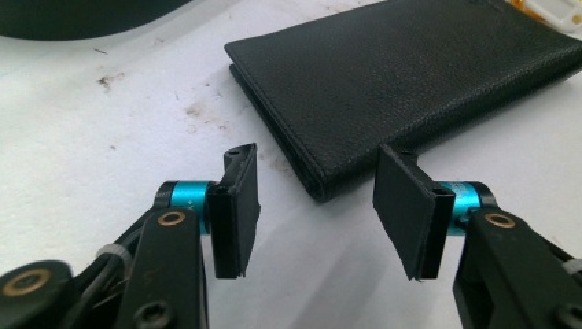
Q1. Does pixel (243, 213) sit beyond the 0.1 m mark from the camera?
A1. no

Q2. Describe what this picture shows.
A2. A black wallet with a grained surface lies on a white, slightly marked surface. Two black gripper fingers with bright blue parts reach in from the bottom of the view, one on each side. Part of a dark curved object shows at the top left, and a bit of something white and yellow-orange shows at the top right.

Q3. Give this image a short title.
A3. Robot gripper approaching a black wallet

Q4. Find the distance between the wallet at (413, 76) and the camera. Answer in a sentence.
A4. Seen from the camera, the wallet at (413, 76) lies at a depth of 0.147 m.

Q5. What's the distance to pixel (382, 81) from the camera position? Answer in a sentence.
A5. From where the picture was taken, pixel (382, 81) is about 0.145 m away.

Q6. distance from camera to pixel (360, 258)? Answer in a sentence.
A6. From the lens, pixel (360, 258) is about 0.115 m away.

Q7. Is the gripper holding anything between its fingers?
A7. No, there is nothing held between the fingers.

